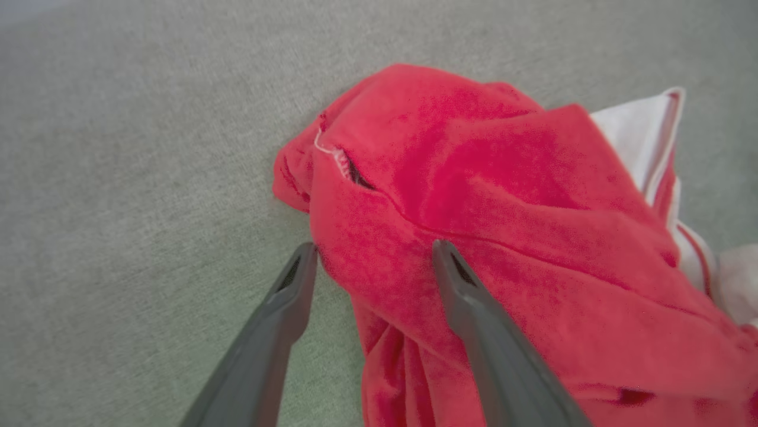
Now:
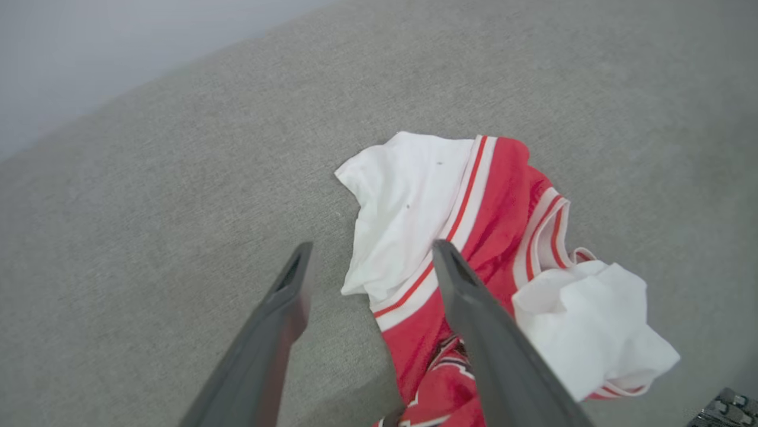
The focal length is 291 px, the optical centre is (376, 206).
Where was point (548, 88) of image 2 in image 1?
[614, 80]
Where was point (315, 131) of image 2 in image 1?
[295, 102]
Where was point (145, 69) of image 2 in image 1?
out of view
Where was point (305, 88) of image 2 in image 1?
[285, 35]
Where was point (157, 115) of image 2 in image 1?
[58, 55]
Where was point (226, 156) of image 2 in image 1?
[154, 127]
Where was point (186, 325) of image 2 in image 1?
[77, 390]
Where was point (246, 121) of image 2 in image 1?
[190, 76]
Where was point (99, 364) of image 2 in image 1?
out of view
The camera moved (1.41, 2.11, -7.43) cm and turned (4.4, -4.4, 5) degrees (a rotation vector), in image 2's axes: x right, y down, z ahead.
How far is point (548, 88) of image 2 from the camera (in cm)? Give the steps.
Match in image 1: (614, 80)
Lens distortion: too large to triangulate
Estimated depth ≈ 26.1 cm
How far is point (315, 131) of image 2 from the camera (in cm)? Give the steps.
Match in image 1: (295, 102)
Lens distortion: small
Without the rotation = (295, 102) rotated by (-4.4, 4.4, -5) degrees = (313, 134)
Shift in y = 134 − 131 = 3 px, too small to triangulate
Estimated depth ≈ 24.1 cm
